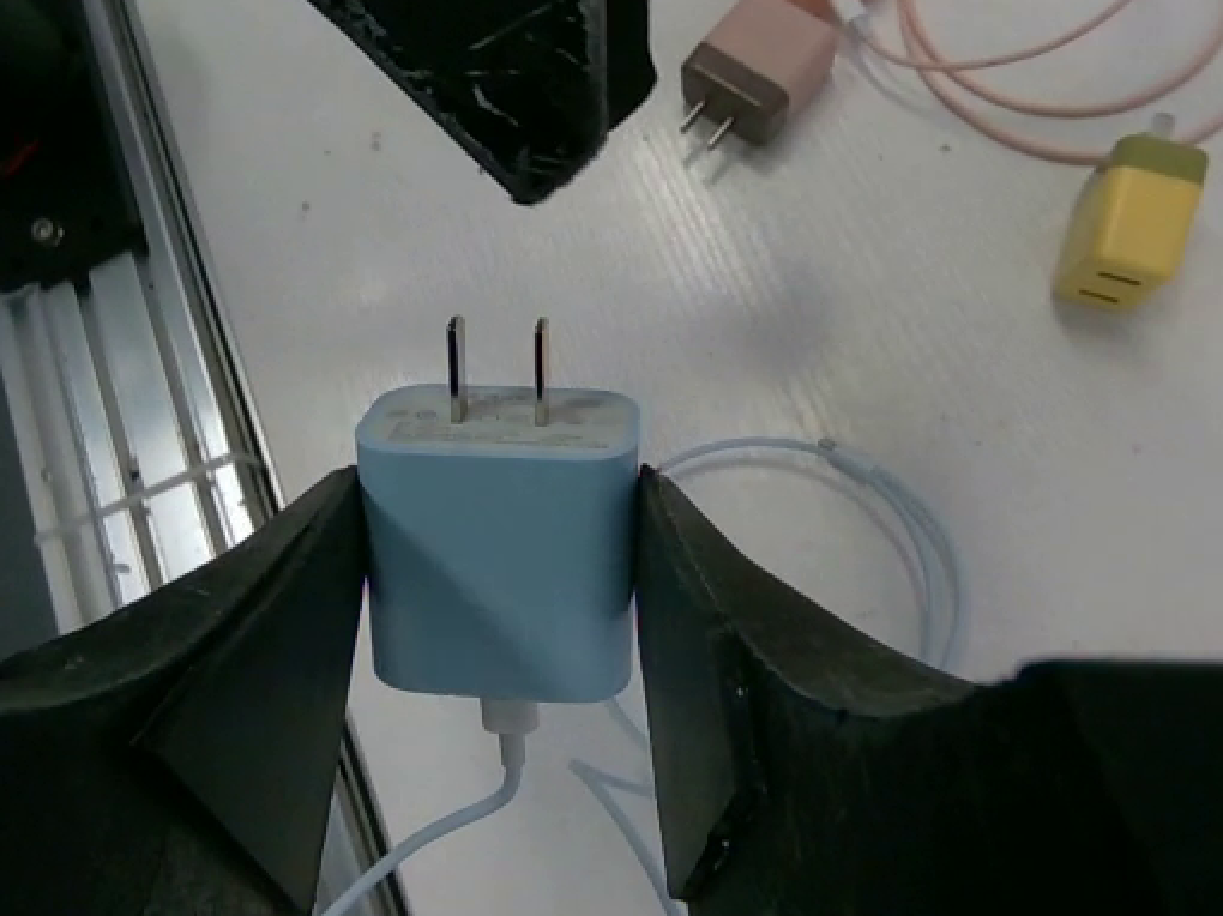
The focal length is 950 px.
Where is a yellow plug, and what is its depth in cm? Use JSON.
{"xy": [1133, 214], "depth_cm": 28.7}
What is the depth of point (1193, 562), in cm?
29.5
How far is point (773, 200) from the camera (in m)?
0.355
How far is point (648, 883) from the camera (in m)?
0.303
